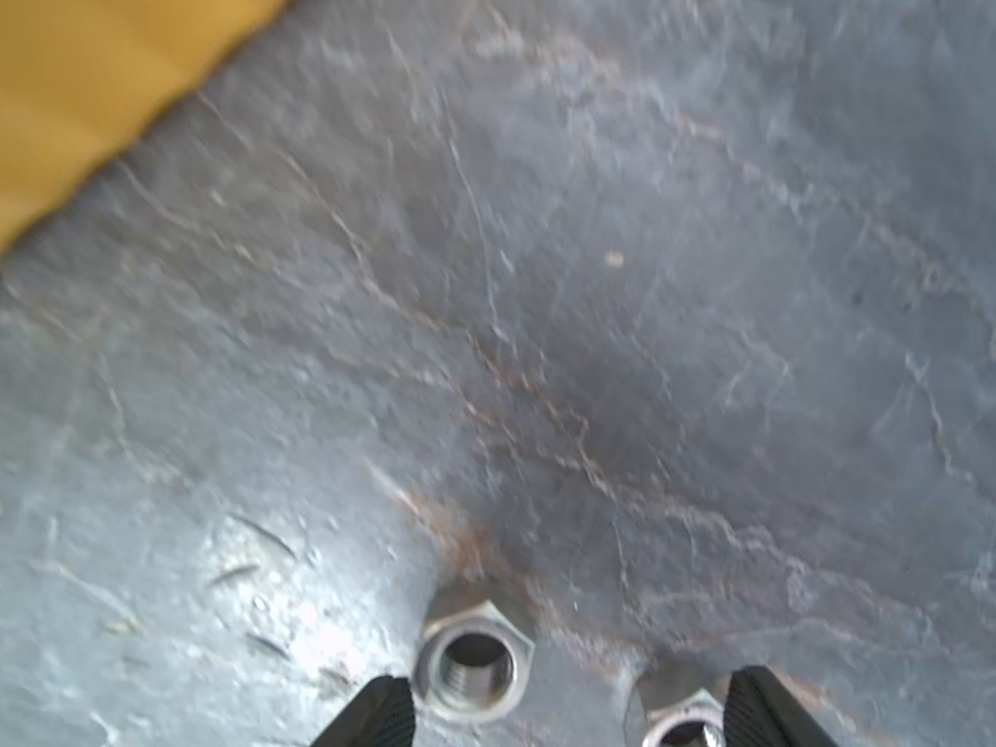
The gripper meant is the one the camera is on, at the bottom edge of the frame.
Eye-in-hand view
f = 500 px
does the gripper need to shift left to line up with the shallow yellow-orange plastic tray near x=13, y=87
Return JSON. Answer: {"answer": true}
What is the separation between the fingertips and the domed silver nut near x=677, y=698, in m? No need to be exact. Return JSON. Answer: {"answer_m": 0.03}
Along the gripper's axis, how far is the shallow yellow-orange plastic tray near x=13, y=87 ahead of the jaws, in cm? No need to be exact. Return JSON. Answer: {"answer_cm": 3}
